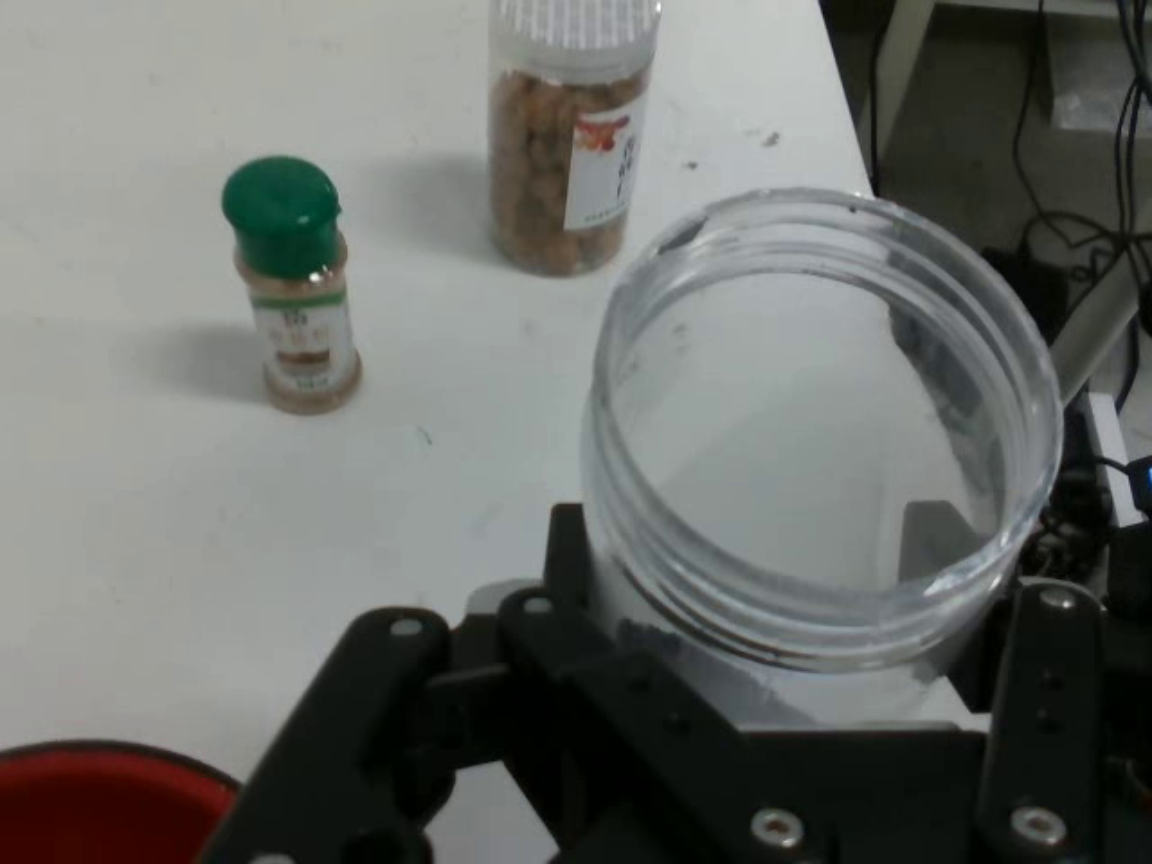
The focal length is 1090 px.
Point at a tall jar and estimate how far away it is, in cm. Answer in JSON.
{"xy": [569, 62], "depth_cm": 39.0}
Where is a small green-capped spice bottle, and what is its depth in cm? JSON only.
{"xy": [281, 202], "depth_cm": 35.1}
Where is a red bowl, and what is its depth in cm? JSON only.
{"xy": [81, 801], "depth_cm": 29.0}
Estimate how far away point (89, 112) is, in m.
0.515
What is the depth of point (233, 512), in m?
0.399
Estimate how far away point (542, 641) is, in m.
0.135
